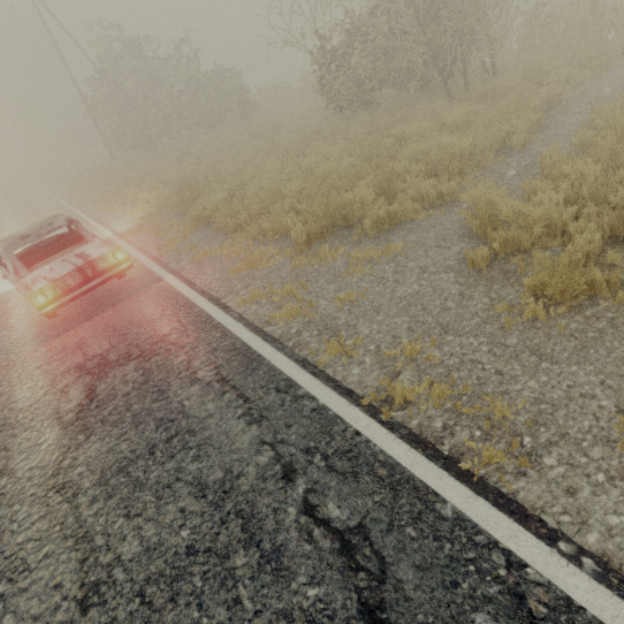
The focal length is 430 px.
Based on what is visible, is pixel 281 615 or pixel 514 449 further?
pixel 514 449

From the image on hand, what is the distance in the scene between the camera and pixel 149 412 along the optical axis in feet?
15.9

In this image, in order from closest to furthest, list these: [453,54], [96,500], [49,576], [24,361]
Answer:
[49,576]
[96,500]
[24,361]
[453,54]

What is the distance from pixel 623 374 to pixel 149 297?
704 cm

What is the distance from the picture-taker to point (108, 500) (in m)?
3.91

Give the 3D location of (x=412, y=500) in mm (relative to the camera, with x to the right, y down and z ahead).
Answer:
(709, 1322, 2947)

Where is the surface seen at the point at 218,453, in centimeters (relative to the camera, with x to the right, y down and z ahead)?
(-83, 128, 395)

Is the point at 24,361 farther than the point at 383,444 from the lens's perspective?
Yes

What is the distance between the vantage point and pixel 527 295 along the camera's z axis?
4.41 meters

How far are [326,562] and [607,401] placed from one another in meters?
2.45

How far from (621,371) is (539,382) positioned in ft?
2.09

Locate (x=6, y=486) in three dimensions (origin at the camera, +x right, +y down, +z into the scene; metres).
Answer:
(-3.07, 1.76, 4.58)

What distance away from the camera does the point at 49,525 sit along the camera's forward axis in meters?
3.90

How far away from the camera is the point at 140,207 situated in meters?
15.7

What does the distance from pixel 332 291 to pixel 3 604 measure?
4558 mm

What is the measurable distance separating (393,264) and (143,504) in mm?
4288

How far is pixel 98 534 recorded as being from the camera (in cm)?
361

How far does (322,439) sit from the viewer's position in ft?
12.2

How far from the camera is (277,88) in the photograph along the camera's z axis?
2717 centimetres

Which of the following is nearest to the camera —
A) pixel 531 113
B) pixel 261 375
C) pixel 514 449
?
pixel 514 449

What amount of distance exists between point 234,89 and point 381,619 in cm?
2894

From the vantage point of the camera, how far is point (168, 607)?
2.89 metres

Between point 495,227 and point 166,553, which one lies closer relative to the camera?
point 166,553
